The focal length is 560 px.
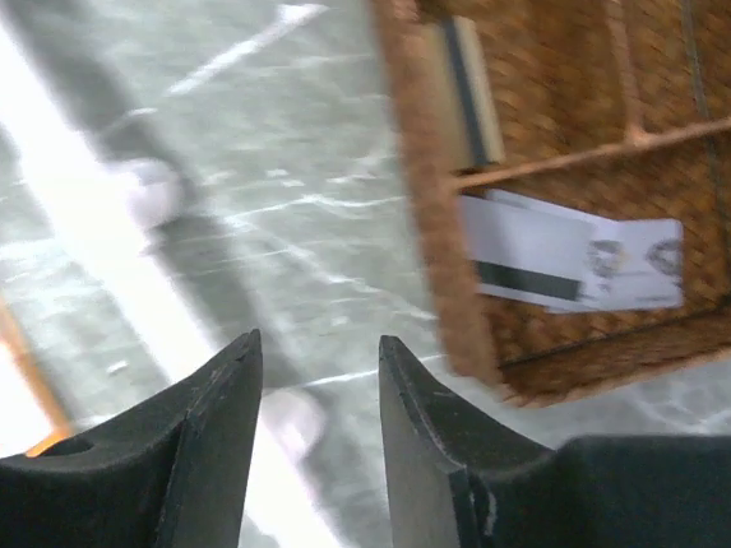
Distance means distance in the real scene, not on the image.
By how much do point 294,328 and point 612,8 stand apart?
228 mm

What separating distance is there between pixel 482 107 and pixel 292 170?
4.56 inches

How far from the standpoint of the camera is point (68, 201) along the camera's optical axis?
244 millimetres

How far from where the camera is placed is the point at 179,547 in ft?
0.236

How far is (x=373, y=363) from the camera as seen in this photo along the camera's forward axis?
331 millimetres

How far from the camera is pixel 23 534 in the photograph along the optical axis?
4.3 centimetres

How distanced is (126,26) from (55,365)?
0.196 m

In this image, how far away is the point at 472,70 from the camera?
0.322 m

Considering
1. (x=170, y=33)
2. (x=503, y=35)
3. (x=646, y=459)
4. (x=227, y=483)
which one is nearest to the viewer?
(x=646, y=459)

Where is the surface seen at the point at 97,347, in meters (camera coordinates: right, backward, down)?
(-0.154, -0.309, 0.042)

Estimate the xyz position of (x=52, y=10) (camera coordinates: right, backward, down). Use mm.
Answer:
(-173, -296, -146)

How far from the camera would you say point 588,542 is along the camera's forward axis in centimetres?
3.2

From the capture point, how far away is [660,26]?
339mm

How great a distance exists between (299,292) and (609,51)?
200 mm

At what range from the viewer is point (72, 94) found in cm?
30.0

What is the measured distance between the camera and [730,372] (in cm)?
36.2

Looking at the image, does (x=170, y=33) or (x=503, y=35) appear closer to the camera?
(x=170, y=33)

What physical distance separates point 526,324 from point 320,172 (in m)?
0.153

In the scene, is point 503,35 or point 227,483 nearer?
point 227,483

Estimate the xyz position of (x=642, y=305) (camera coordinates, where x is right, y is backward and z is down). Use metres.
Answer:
(0.169, -0.346, 0.019)

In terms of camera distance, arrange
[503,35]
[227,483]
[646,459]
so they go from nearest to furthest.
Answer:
1. [646,459]
2. [227,483]
3. [503,35]

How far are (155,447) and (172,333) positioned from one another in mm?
198

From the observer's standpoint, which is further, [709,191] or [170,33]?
[709,191]
